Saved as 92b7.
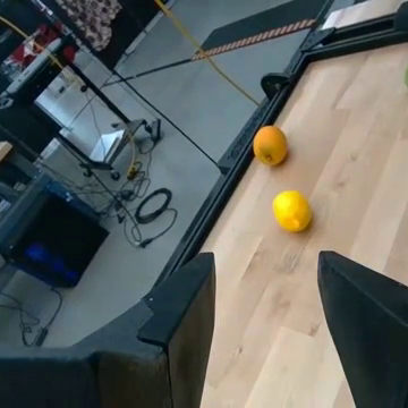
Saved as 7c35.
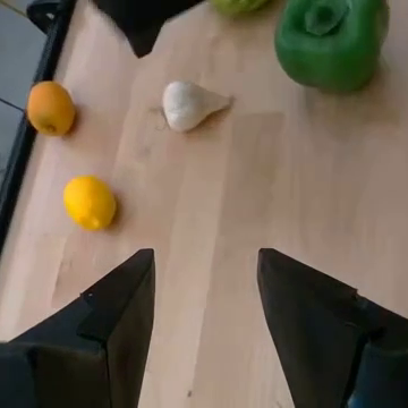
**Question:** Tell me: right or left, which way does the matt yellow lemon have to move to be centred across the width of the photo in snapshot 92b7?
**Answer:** left

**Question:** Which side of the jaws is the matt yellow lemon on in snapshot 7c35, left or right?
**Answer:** left

